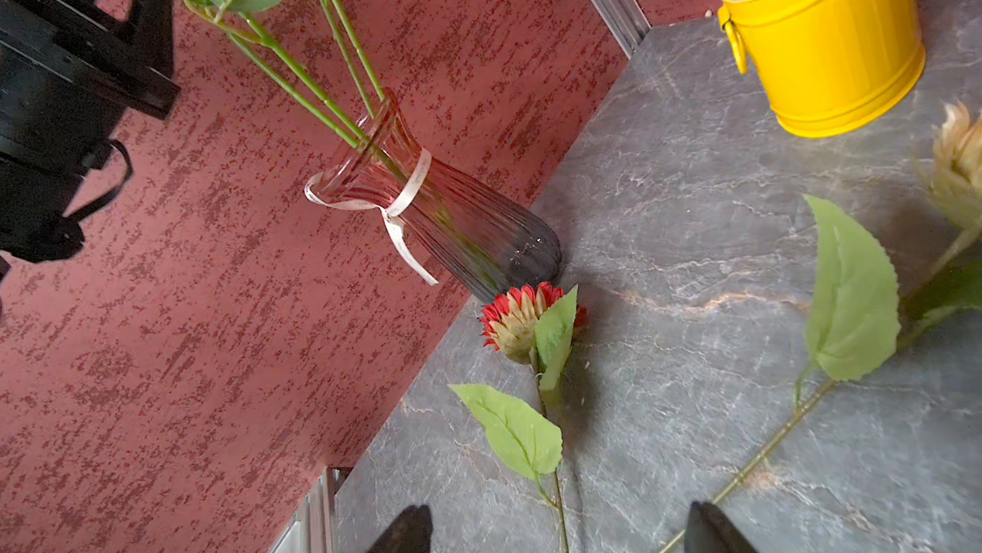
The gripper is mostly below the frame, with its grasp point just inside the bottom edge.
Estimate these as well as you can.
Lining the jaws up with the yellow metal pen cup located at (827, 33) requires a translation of 15.9cm to the right and 10.4cm up.
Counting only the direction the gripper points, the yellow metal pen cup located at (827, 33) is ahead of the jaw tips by 22.2cm.
